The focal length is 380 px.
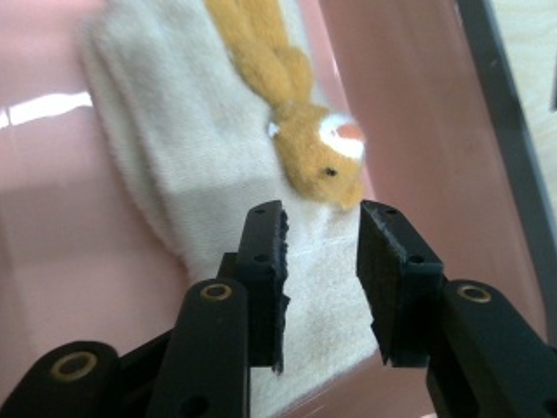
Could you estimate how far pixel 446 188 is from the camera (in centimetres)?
17.9

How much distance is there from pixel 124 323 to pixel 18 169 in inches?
2.86

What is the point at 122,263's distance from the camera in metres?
0.159

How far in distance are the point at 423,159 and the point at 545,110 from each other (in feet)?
0.767

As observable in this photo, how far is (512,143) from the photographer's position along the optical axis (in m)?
0.151

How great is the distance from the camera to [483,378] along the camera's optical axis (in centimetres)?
5.3

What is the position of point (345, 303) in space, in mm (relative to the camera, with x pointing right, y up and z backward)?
(27, -39, -153)

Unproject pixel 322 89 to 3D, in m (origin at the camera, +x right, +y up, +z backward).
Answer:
(0.026, 0.069, -0.217)

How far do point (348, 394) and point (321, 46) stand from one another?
0.194 metres

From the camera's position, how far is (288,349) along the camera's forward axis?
14.0 cm

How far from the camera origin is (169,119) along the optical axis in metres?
0.128

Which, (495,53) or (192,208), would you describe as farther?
(495,53)

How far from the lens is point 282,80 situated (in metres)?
0.151

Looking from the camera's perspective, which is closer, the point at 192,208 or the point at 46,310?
the point at 192,208

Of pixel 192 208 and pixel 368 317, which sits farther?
pixel 368 317

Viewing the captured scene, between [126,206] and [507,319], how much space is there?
146 mm

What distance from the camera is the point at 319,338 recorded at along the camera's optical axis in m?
0.146
